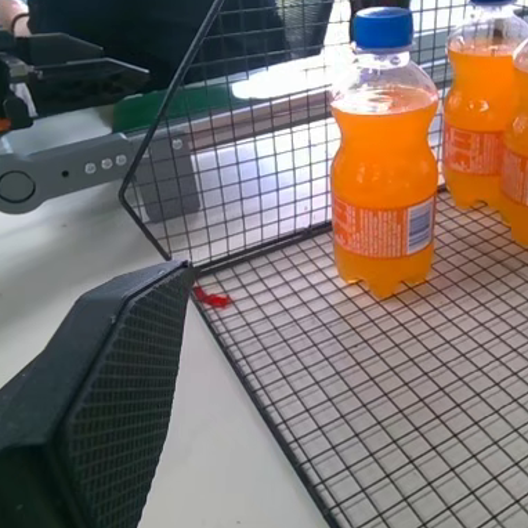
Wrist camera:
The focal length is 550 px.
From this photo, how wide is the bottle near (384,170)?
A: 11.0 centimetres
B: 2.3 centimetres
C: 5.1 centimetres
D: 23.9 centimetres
C
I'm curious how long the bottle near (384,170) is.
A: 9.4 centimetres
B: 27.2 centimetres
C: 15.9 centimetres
C
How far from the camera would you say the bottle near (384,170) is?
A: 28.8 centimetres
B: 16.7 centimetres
A
